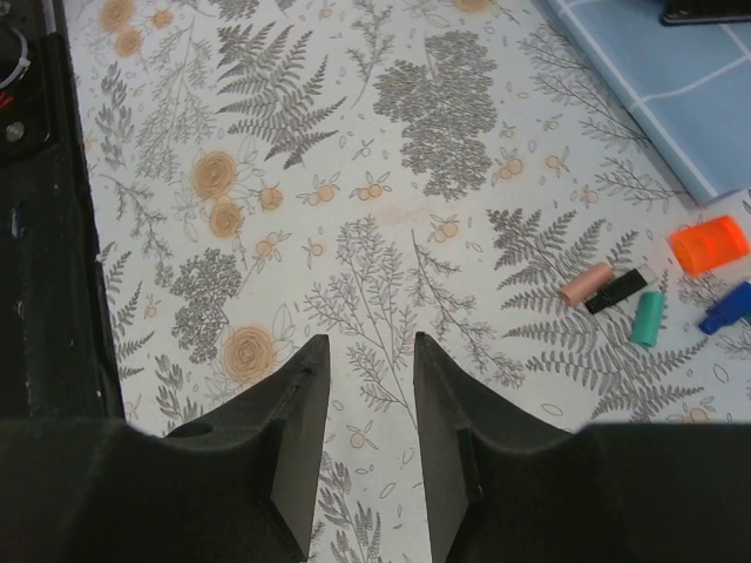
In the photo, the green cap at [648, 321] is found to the right of the gripper.
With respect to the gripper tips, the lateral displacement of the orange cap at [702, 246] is 18.4 cm right.
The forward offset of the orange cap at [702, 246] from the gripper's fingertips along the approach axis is 10.1 cm.
